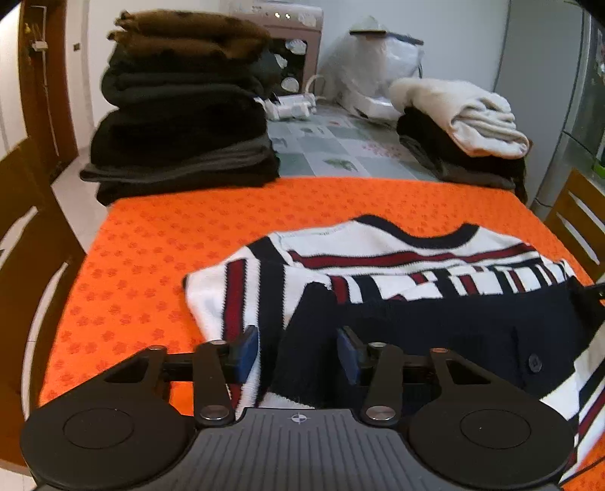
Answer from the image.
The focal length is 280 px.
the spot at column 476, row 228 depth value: 335 millimetres.
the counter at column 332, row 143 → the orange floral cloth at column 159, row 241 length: 432 millimetres.
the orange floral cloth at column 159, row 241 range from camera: 278 millimetres.
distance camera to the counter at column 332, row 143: 567 millimetres.
